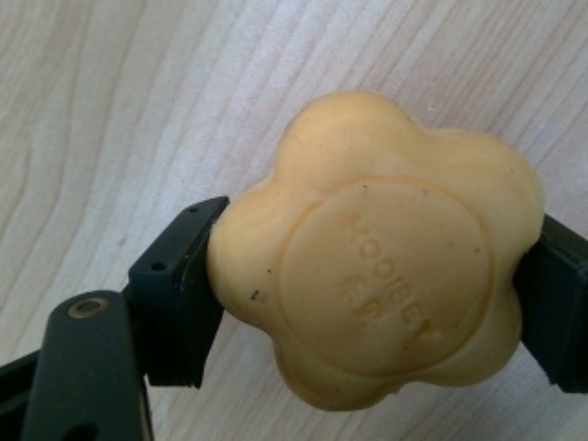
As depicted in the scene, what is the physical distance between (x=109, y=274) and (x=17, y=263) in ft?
0.095

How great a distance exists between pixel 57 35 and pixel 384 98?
0.092m

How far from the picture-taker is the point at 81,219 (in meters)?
0.119

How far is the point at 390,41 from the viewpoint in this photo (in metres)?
0.097

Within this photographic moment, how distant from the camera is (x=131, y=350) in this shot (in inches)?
2.34

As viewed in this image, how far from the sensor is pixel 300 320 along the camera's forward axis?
0.065 metres

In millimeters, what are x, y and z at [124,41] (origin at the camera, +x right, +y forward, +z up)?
(-44, 106, 47)

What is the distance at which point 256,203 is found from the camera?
0.225ft

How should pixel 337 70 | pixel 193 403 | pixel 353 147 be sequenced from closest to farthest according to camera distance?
pixel 353 147 < pixel 337 70 < pixel 193 403

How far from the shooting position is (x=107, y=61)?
10.8 centimetres

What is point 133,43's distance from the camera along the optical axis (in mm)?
106

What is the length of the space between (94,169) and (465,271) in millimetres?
101

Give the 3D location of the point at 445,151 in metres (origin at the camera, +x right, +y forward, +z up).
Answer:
(0.024, 0.063, 0.011)

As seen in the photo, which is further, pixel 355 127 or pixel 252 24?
pixel 252 24

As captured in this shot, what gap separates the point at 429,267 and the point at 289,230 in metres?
0.022

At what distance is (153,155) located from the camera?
0.112 m

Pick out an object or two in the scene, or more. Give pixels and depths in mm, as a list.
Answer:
- yellow flower-shaped soap bar (373, 252): 61 mm
